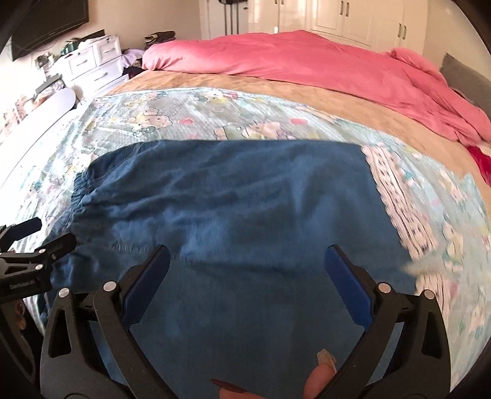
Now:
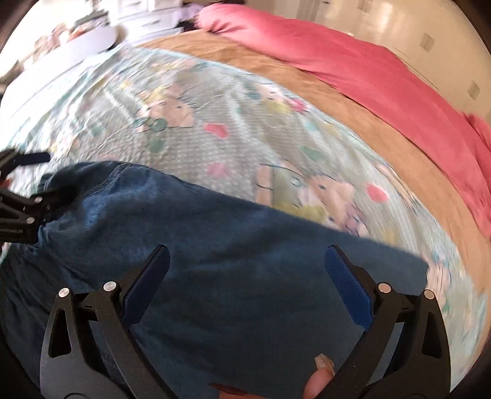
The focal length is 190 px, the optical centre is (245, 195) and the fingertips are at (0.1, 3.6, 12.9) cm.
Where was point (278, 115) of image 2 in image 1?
[220, 104]
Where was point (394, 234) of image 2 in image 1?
[317, 134]
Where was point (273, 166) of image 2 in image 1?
[224, 126]
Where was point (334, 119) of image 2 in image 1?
[259, 95]
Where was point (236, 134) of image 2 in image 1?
[198, 120]
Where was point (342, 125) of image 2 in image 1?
[266, 96]
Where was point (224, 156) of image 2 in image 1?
[194, 130]
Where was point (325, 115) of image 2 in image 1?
[252, 94]
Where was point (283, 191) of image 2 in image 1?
[232, 134]
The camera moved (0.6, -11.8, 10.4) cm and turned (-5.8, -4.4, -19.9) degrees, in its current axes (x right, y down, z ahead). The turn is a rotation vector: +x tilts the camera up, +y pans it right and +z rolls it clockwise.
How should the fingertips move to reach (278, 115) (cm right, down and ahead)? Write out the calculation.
In image 1: (220, 104)
Lens distortion: too large to triangulate
Estimated depth ≈ 23.4 cm
Right of the camera ≈ 4.4 cm
Down from the camera ≈ -10.6 cm
Offset = (right, down, depth) − fingertips = (4.4, -10.6, 23.4) − (0.1, 3.6, 12.9) = (4.3, -14.2, 10.5) cm
Would closing now pinch that exact spot? no
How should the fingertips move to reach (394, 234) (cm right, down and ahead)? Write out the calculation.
In image 1: (317, 134)
Lens distortion: too large to triangulate
Estimated depth ≈ 16.1 cm
Right of the camera ≈ 16.8 cm
Down from the camera ≈ 4.4 cm
Offset = (right, down, depth) − fingertips = (16.8, 4.4, 16.1) − (0.1, 3.6, 12.9) = (16.7, 0.8, 3.2) cm
Would closing now pinch that exact spot? no
